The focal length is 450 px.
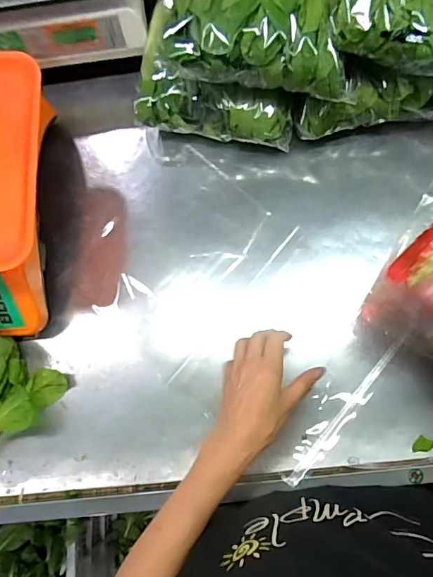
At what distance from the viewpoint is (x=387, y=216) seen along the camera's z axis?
56.0cm

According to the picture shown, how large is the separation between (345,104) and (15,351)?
0.481 m

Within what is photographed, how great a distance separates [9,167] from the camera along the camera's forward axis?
506 millimetres

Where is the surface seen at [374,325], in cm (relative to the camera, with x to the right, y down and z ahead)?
(19.0, 4.5, 52.1)

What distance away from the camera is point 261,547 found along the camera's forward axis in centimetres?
30.8

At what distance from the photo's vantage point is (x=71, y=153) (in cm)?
63.5

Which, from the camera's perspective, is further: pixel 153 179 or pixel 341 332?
pixel 153 179

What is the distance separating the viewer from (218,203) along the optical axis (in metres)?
0.587

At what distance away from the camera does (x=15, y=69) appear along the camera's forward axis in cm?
51.4

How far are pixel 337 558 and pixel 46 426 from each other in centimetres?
39.7

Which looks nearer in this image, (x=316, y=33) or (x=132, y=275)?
(x=316, y=33)

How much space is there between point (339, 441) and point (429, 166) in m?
0.372

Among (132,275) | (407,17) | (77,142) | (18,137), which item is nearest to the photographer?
(407,17)

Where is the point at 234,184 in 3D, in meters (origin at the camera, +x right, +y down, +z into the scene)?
(0.025, -0.130, 0.591)

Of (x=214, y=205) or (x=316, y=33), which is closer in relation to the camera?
(x=316, y=33)

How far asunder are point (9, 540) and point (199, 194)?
100.9 centimetres

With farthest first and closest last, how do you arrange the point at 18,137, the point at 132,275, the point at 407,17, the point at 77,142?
the point at 77,142, the point at 132,275, the point at 18,137, the point at 407,17

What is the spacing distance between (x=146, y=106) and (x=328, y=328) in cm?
34.0

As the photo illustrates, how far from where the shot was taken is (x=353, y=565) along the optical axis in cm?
25.2

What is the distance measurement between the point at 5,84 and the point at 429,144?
0.502 metres

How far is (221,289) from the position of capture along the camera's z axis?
1.809ft

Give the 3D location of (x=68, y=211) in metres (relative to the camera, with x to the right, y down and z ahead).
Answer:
(-0.187, -0.096, 0.616)

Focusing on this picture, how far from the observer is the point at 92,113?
64.6 centimetres
